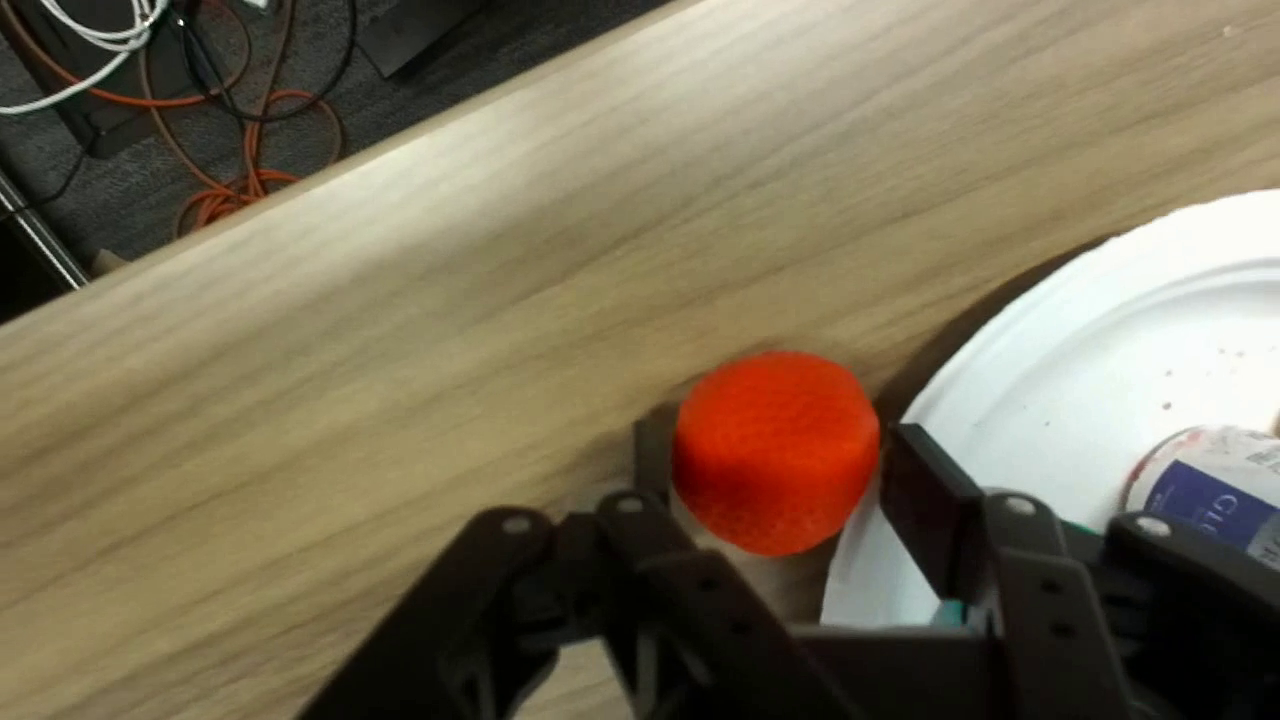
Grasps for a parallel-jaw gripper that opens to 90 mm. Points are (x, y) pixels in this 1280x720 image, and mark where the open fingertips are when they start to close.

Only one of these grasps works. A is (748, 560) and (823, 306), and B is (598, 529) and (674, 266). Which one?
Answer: A

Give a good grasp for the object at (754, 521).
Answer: [[640, 508], [874, 337]]

